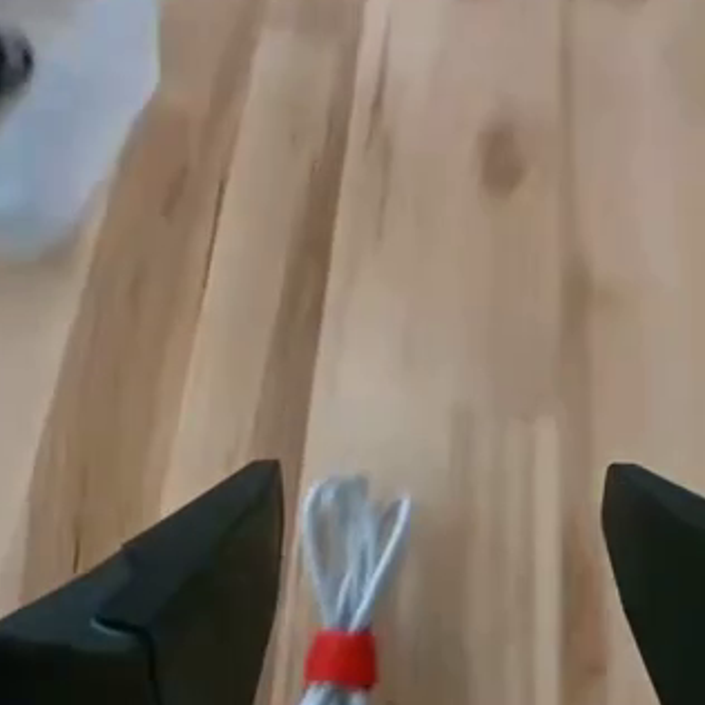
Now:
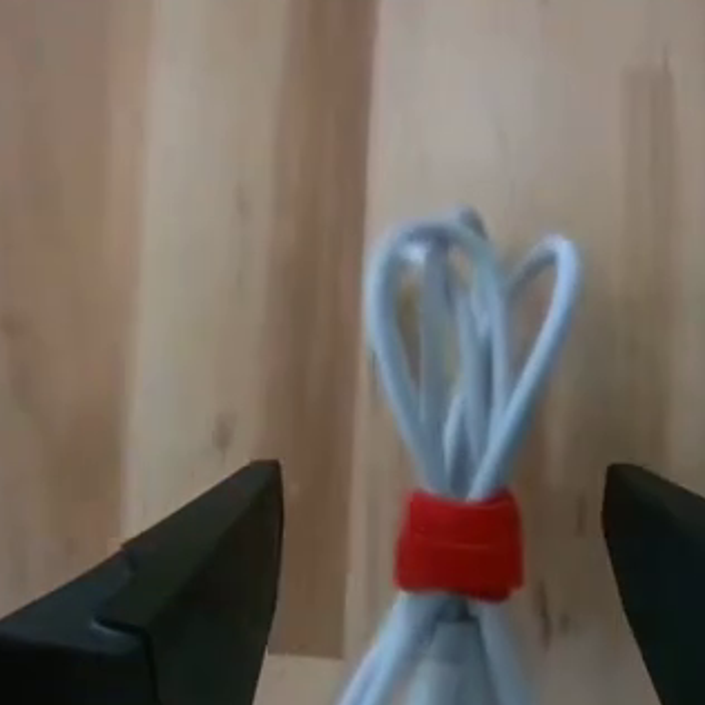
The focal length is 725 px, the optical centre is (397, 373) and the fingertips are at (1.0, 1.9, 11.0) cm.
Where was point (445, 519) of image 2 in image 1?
[334, 644]
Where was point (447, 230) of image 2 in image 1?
[347, 482]
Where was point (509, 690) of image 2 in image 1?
out of view
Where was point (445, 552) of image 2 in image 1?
[333, 661]
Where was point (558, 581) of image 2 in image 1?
[402, 702]
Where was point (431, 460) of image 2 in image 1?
[330, 611]
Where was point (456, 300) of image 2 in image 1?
[348, 524]
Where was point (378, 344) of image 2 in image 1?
[305, 545]
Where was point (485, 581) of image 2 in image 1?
[355, 677]
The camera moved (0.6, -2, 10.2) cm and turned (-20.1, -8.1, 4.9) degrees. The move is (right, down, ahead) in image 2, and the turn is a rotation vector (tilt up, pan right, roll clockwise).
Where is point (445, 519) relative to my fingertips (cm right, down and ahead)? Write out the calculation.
In image 1: (334, 644)
Lens distortion: small
With the camera's turn undone = (334, 644) rotated by (20.1, 8.1, -4.9) degrees = (450, 378)
Shift in y = 378 − 519 = -141 px
Pixels from centre = 378 − 373 = 5 px
Depth = (focal length × move down − pixels from centre × move ahead) / shift = (725 × (-2) − 5 × 10.2) / (-141) = (-1450 − 51) / (-141) = -1501 / (-141) = 10.6 cm
Right of the camera = (x − centre x) × depth / focal length = (445 − 397) × 10.6 / 725 = 0.7 cm
Down from the camera = (y − centre y) × depth / focal length = (519 − 373) × 10.6 / 725 = 2.1 cm
Offset = (right, down, depth) − fingertips = (0.7, 2.1, 10.6) − (1.0, 1.9, 11.0) = (-0.3, 0.2, -0.4) cm
Between the fingers? yes
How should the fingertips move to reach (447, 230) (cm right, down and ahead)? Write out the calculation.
In image 1: (347, 482)
Lens distortion: small
With the camera's turn undone = (347, 482) rotated by (20.1, 8.1, -4.9) degrees = (449, 224)
Shift in y = 224 − 230 = -6 px, too small to triangulate
Depth by eye ≈ 13.1 cm
Right of the camera = (x − centre x) × depth / focal length = (447 − 397) × 13.1 / 725 = 0.9 cm
Down from the camera = (y − centre y) × depth / focal length = (230 − 373) × 13.1 / 725 = -2.6 cm
Offset = (right, down, depth) − fingertips = (0.9, -2.6, 13.1) − (1.0, 1.9, 11.0) = (-0.1, -4.5, 2.1) cm
Between the fingers? no
